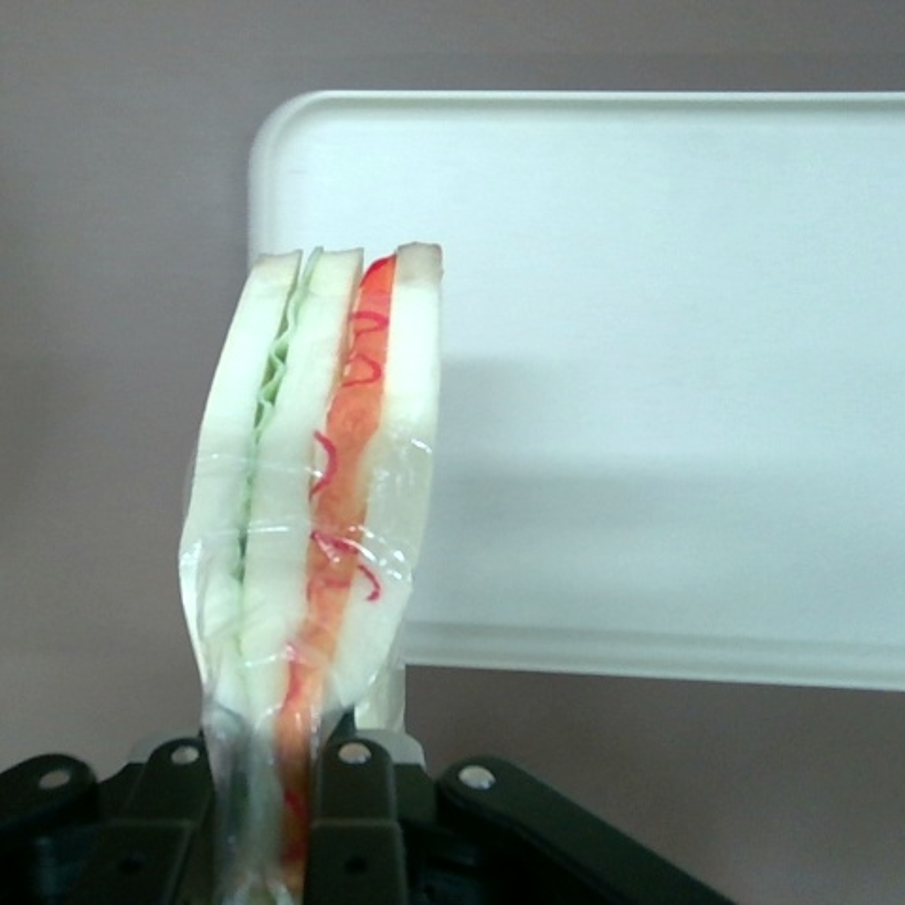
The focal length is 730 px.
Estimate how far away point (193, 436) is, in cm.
36.1
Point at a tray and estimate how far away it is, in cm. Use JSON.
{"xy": [681, 378], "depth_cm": 33.5}
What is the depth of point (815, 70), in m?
0.307
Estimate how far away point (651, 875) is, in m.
0.089
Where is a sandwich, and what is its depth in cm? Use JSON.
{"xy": [325, 491], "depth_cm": 13.8}
